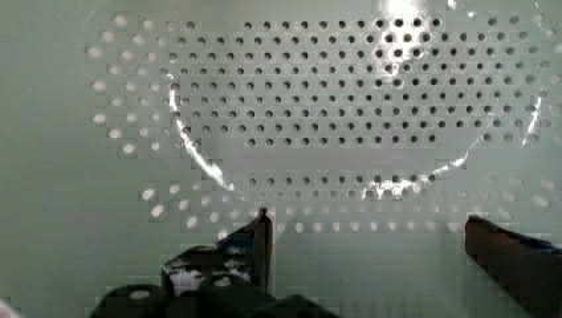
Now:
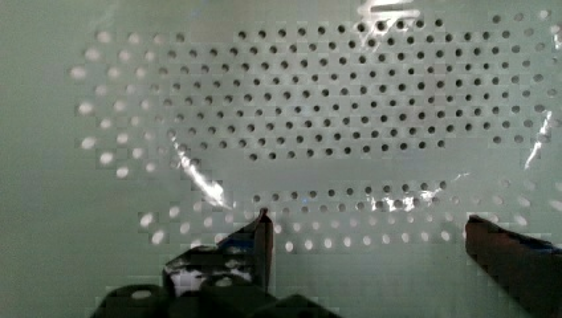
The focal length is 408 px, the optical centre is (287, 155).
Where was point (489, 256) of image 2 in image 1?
on the gripper
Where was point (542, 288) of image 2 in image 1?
on the gripper
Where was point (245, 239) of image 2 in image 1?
on the gripper
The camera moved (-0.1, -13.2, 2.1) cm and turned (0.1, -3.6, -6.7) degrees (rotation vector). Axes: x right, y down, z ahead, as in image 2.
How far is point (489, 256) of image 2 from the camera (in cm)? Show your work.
Same point in image 1: it moves with the camera, so can't triangulate
Depth by eye ≈ 15.4 cm
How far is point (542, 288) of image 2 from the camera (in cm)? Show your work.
Same point in image 1: it moves with the camera, so can't triangulate
Depth by eye ≈ 12.1 cm
